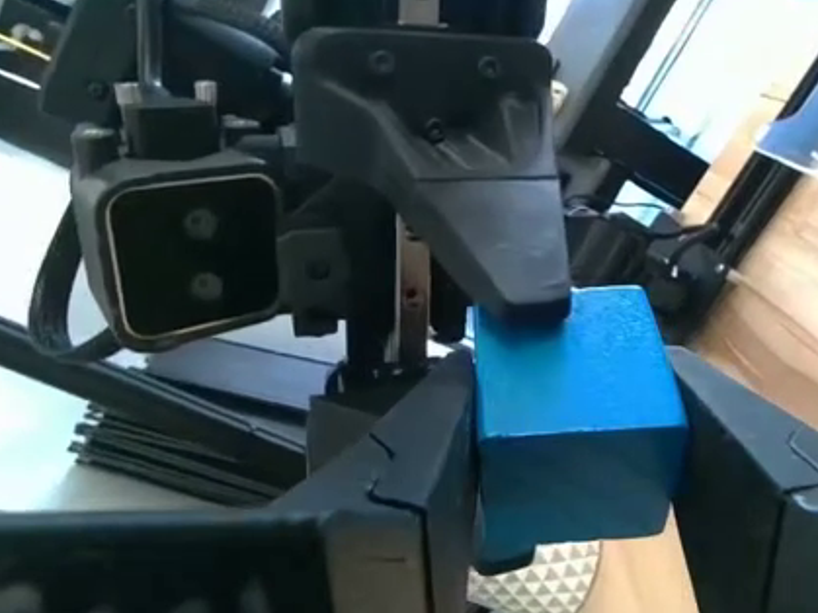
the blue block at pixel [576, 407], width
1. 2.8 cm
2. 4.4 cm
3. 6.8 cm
1
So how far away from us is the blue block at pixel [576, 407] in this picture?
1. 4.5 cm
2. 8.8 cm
2
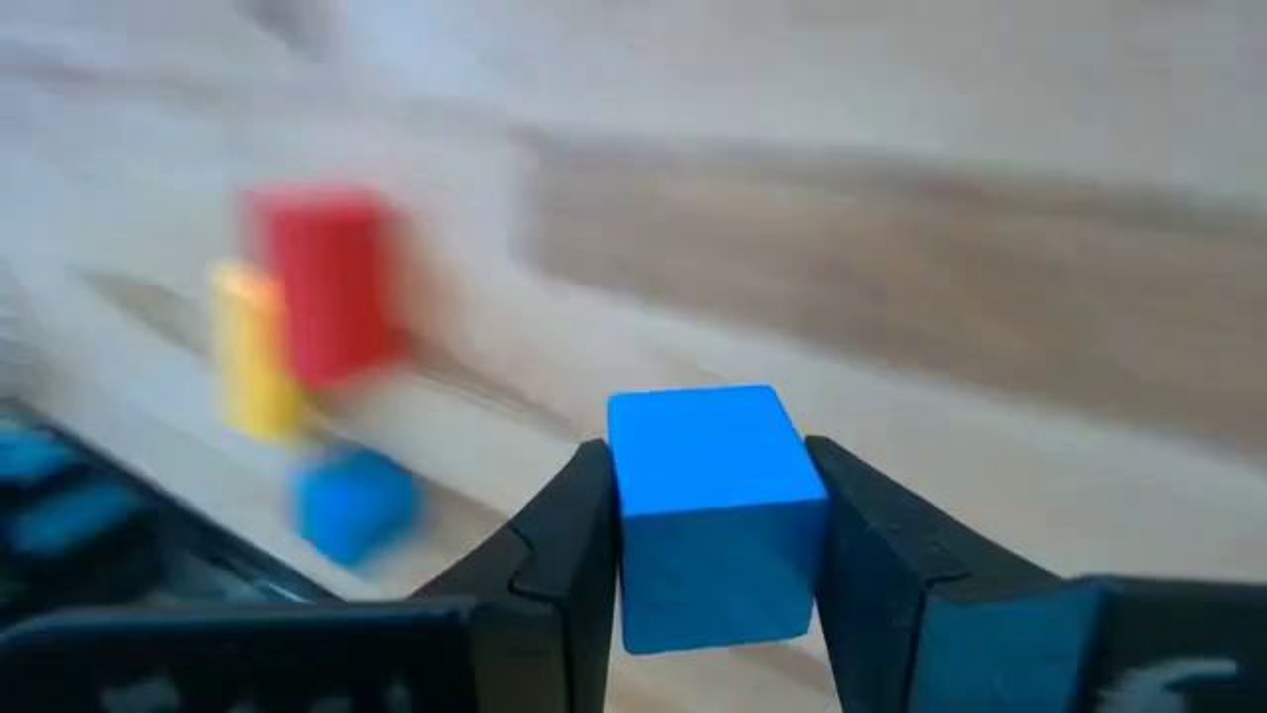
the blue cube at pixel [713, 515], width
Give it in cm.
2.7 cm.
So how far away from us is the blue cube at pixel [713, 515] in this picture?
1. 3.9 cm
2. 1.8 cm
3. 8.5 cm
3
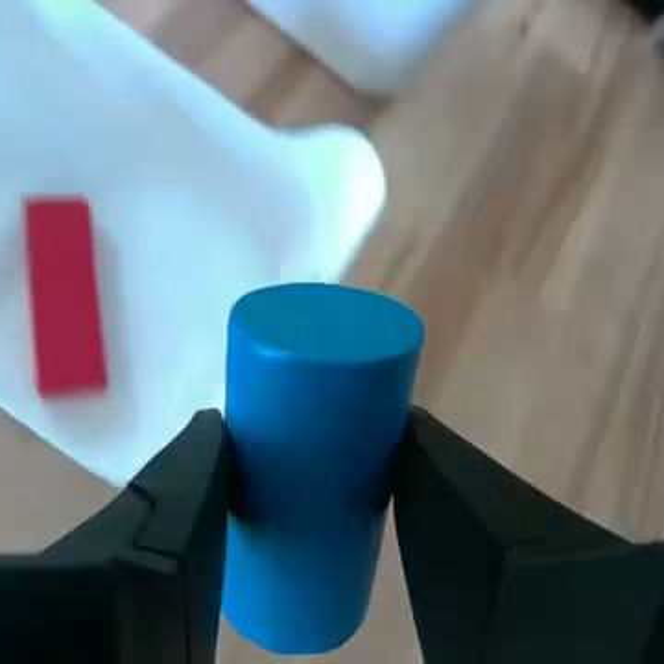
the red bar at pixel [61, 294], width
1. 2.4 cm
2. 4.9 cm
1
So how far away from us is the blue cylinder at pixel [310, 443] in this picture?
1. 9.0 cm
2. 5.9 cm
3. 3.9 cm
1
